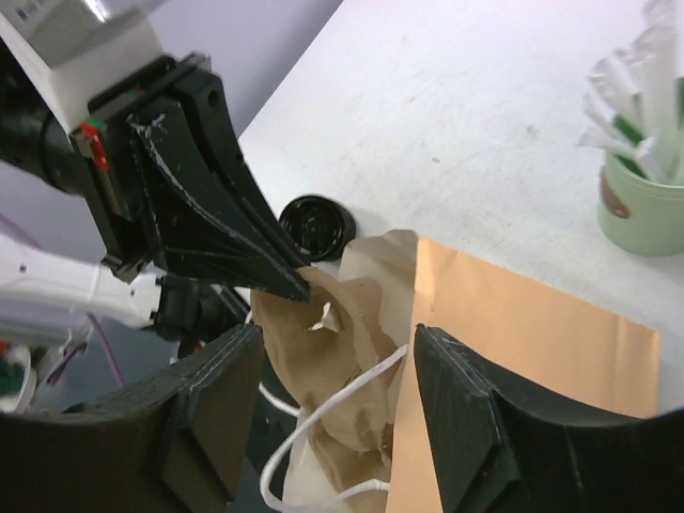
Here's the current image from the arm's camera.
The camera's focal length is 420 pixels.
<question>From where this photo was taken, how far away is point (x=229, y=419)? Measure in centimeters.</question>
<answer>9.6 cm</answer>
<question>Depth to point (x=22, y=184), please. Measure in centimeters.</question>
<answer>66.6 cm</answer>
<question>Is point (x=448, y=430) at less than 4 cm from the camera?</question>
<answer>no</answer>
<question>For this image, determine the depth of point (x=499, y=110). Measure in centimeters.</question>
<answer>58.2 cm</answer>
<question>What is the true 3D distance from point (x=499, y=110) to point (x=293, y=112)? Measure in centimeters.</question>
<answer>37.1 cm</answer>
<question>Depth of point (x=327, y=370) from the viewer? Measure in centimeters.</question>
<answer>28.1 cm</answer>
